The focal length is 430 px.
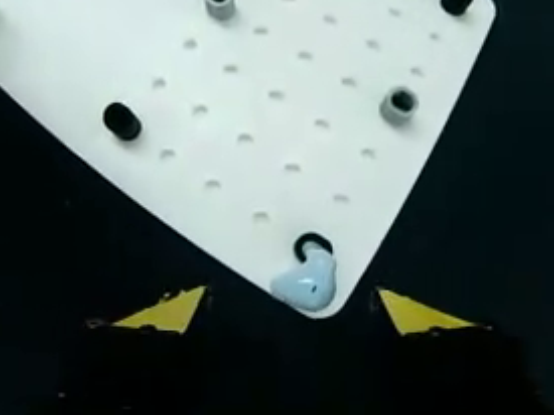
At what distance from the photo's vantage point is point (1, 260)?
150mm

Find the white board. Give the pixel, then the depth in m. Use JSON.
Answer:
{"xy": [226, 73], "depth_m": 0.153}

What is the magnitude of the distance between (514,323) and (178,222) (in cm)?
13.8

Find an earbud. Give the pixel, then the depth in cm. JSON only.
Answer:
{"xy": [303, 277], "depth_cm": 11.5}

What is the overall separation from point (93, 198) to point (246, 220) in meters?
0.061

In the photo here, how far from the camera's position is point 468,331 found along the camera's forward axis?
0.089m

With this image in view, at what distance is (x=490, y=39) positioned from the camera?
0.166 meters

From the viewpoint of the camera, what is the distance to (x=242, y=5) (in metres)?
0.157

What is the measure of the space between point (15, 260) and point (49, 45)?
3.60 inches

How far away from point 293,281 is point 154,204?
61mm

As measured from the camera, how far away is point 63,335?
14.7cm

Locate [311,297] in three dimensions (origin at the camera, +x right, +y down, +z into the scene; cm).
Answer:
(0.9, 2.4, 11.2)

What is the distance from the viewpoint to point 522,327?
15.1 cm

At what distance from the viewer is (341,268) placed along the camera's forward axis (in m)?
0.146

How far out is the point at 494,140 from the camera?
16.0cm

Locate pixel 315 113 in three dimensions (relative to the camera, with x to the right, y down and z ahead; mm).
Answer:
(14, -34, 152)
